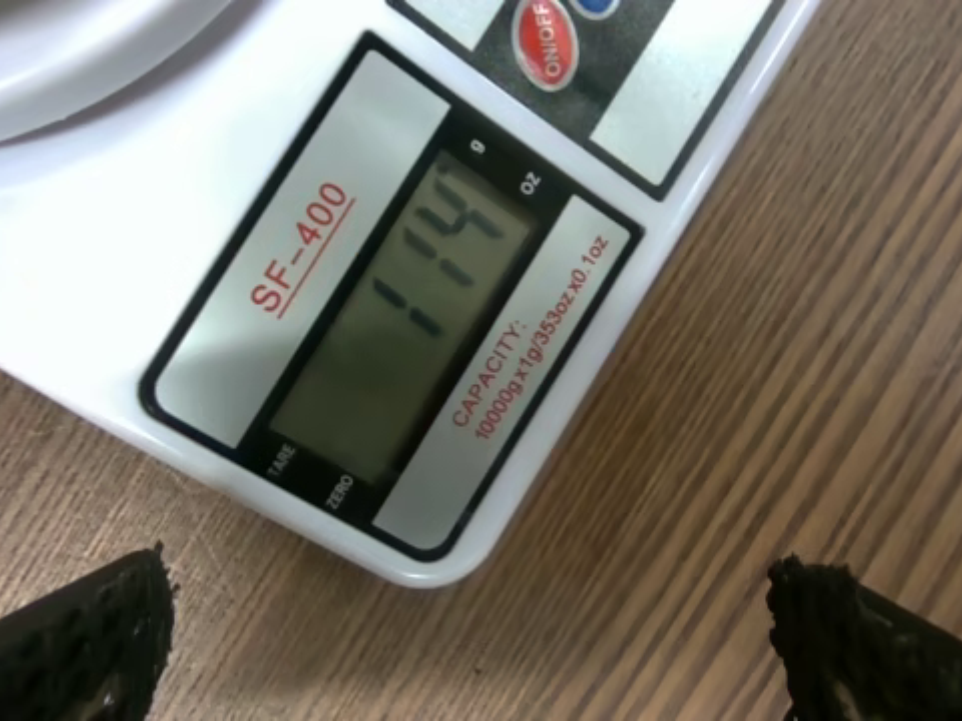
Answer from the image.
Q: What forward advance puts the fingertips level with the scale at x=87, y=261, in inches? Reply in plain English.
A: Depth-wise, along the approach, the scale at x=87, y=261 lies in front of the fingers by 0.8 inches.
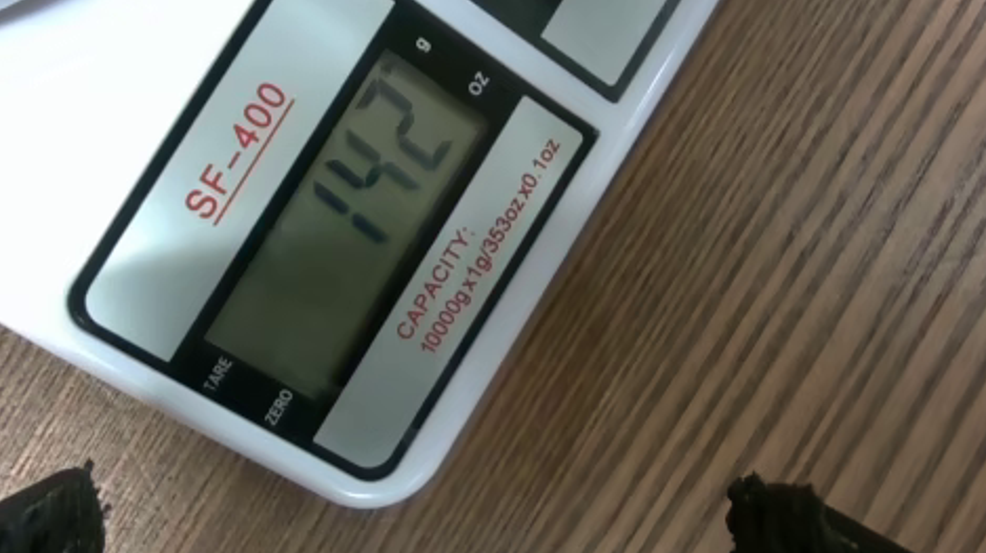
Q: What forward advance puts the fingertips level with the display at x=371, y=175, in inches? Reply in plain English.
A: Depth-wise, along the approach, the display at x=371, y=175 lies in front of the fingers by 1.2 inches.
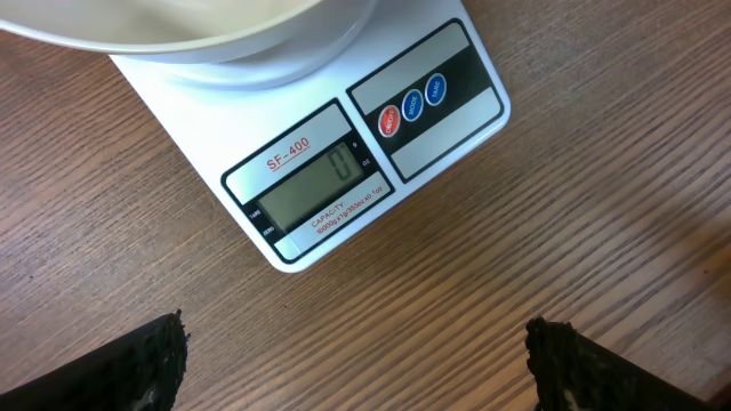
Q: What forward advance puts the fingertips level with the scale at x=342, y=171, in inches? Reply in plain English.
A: Depth-wise, along the approach, the scale at x=342, y=171 lies in front of the fingers by 4.0 inches.
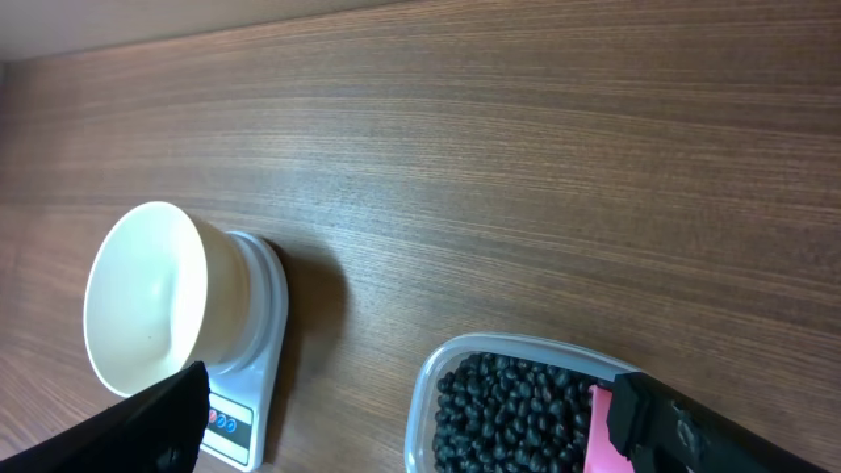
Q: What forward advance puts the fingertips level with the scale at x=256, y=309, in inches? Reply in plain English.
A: Depth-wise, along the approach, the scale at x=256, y=309 lies in front of the fingers by 9.9 inches.
